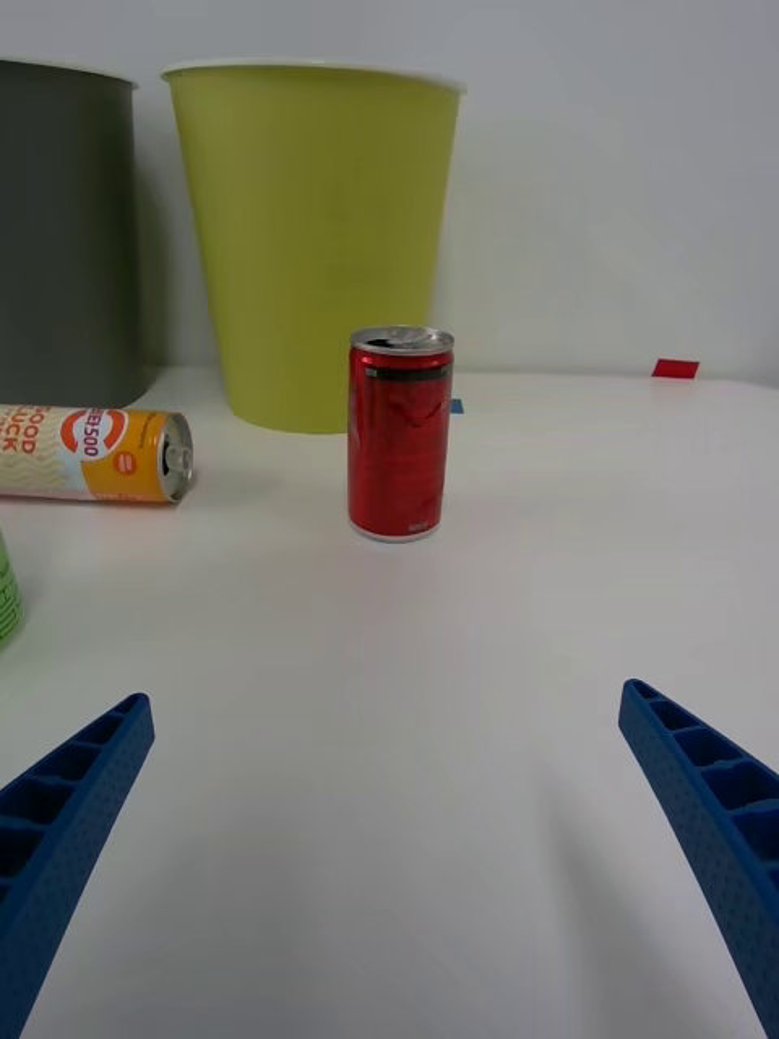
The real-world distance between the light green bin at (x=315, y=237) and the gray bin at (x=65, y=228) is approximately eighteen centimetres.
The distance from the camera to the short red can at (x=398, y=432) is thirty-one centimetres.
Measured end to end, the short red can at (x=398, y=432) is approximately eleven centimetres.
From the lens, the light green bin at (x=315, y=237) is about forty-one centimetres away.
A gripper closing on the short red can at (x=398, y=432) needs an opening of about five centimetres.
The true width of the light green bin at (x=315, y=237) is seventeen centimetres.
